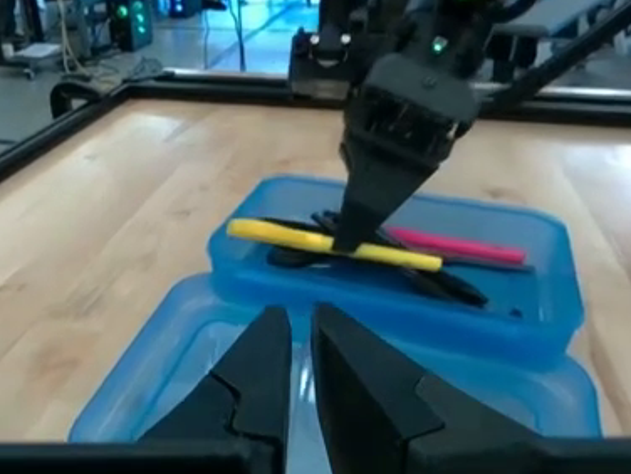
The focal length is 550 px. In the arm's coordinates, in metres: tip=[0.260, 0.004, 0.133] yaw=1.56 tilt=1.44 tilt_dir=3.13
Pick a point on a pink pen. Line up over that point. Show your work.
Pink pen: at (465, 246)
Going straight down, the gripper lands: below the picture
Offset right in the picture ≈ 0.148 m
Offset up in the picture ≈ 0.249 m
Picture right, in the arm's axes = (cos(yaw), sin(yaw)) = (cos(1.56), sin(1.56)) = (0.011, 1.000)
Picture up, in the arm's axes = (-sin(yaw), cos(yaw)) = (-1.000, 0.011)
Move = offset right · picture right + offset up · picture up = 0.148 · (0.011, 1.000) + 0.249 · (-1.000, 0.011) = (-0.247, 0.151) m
Target = tip + move = (0.260, 0.004) + (-0.247, 0.151) = (0.013, 0.155) m
Distance to move = √((-0.247)² + 0.151²) = 0.289 m
Lined up to begin with (within 0.02 m)? 0.289 ≥ 0.02, so no
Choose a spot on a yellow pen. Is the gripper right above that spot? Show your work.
Yellow pen: at (287, 234)
Going straight down, the gripper lands: below the picture
Offset right in the picture ≈ 0.019 m
Offset up in the picture ≈ 0.223 m
Picture right, in the arm's axes = (cos(yaw), sin(yaw)) = (cos(1.56), sin(1.56)) = (0.011, 1.000)
Picture up, in the arm's axes = (-sin(yaw), cos(yaw)) = (-1.000, 0.011)
Move = offset right · picture right + offset up · picture up = 0.019 · (0.011, 1.000) + 0.223 · (-1.000, 0.011) = (-0.223, 0.021) m
Target = tip + move = (0.260, 0.004) + (-0.223, 0.021) = (0.037, 0.025) m
Distance to move = √((-0.223)² + 0.021²) = 0.224 m
Lined up (within 0.02 m)? 0.224 ≥ 0.02, so no
